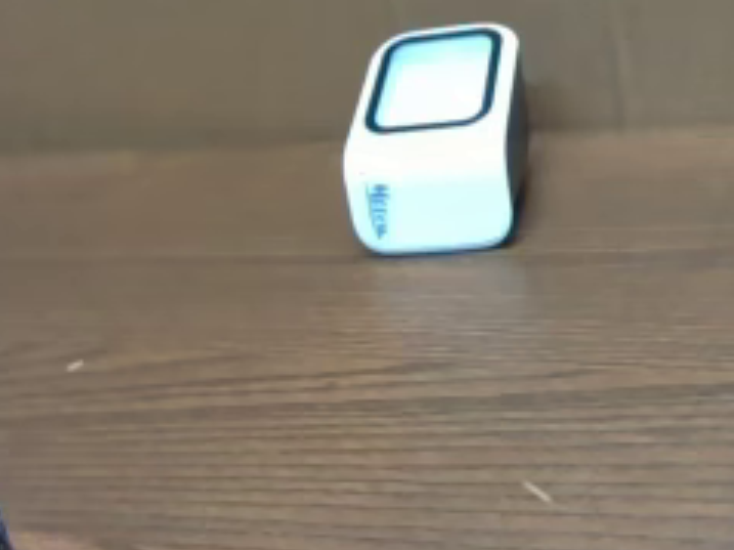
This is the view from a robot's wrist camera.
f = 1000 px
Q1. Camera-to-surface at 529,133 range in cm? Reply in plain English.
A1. Somewhere near 66 centimeters.

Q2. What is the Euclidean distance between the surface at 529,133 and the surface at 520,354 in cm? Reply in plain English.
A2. roughly 26 centimeters

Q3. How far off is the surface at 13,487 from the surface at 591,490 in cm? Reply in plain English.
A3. About 25 centimeters.

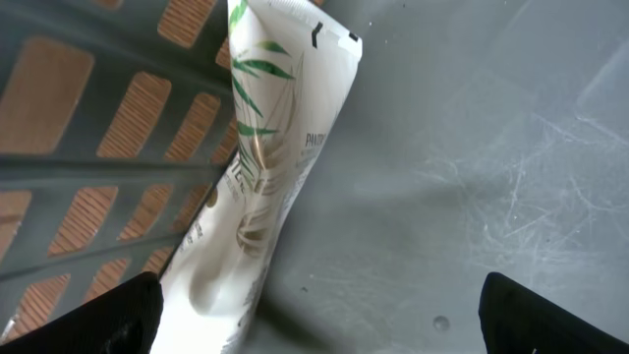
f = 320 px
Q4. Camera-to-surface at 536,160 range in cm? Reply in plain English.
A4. Somewhere near 13 centimeters.

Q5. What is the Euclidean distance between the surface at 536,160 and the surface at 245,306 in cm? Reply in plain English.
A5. roughly 13 centimeters

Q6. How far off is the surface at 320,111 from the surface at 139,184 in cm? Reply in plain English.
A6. About 7 centimeters.

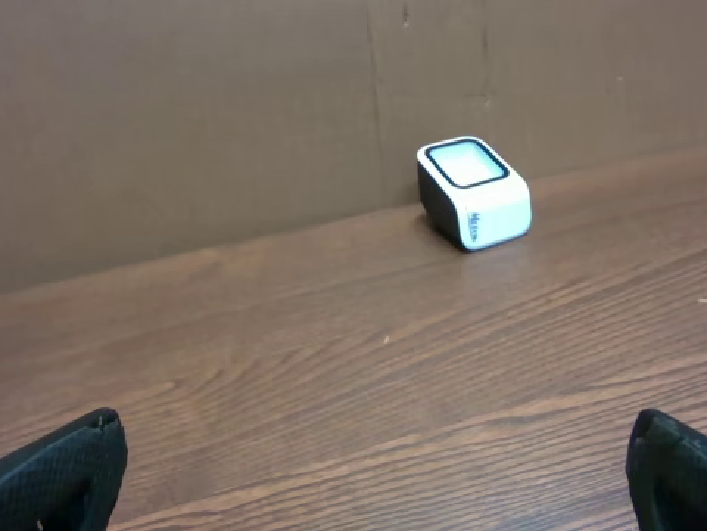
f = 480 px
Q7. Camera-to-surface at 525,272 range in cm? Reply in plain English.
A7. Somewhere near 46 centimeters.

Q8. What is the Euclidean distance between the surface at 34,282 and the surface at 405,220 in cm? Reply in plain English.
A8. roughly 48 centimeters

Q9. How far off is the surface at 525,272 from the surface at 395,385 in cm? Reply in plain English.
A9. About 19 centimeters.

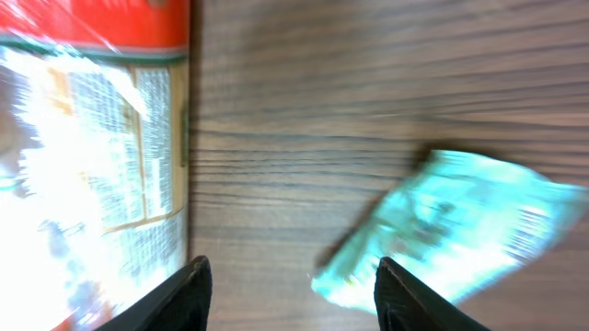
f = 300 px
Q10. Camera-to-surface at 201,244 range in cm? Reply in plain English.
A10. Somewhere near 20 centimeters.

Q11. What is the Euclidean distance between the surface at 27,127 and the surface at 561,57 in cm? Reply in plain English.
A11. roughly 22 centimeters

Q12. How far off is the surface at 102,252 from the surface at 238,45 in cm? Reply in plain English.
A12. About 12 centimeters.

